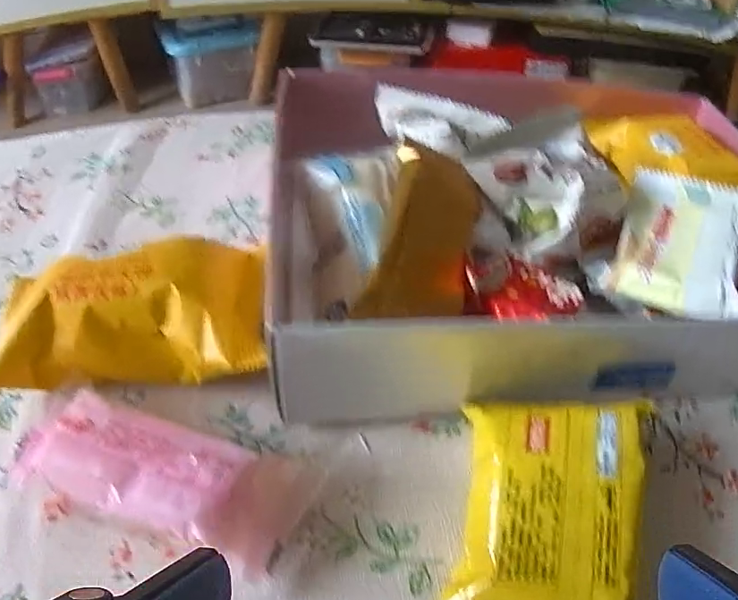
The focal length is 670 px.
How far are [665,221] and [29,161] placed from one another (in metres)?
0.355

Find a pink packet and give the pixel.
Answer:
[160, 472]

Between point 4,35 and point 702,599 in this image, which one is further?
point 4,35

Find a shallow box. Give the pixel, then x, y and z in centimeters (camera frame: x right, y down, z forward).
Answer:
(536,373), at (5.6, 2.4, 21.9)

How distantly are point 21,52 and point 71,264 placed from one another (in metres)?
0.993

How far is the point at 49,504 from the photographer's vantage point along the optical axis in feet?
0.680

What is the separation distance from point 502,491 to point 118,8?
1004 millimetres

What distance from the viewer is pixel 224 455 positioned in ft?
0.635

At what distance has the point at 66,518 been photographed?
20.4 centimetres

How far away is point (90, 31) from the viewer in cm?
101.0

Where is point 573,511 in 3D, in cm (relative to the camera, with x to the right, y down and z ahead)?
(5.8, 5.9, 17.7)

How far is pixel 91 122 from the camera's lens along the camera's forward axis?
106.4 cm

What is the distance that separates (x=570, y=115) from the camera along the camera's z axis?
11.64 inches

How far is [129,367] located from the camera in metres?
0.229

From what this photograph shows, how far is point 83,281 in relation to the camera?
223mm

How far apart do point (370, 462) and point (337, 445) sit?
0.013 meters

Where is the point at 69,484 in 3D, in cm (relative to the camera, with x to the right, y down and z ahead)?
(-9.5, 5.4, 19.0)

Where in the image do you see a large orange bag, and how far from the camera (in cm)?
(133,319), 22.2 cm

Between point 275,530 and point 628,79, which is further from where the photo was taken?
point 628,79

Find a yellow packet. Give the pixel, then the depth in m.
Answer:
[557, 506], 0.179 m

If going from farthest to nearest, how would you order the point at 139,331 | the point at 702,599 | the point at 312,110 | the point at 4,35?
the point at 4,35, the point at 312,110, the point at 139,331, the point at 702,599
